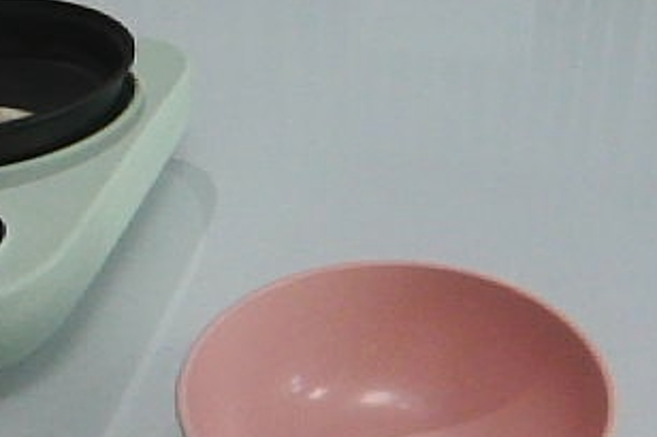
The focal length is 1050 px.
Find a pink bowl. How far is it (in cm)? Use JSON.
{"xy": [372, 363], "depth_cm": 38.3}
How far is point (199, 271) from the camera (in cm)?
48.8
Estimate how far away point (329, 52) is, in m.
0.72
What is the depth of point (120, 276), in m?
0.48
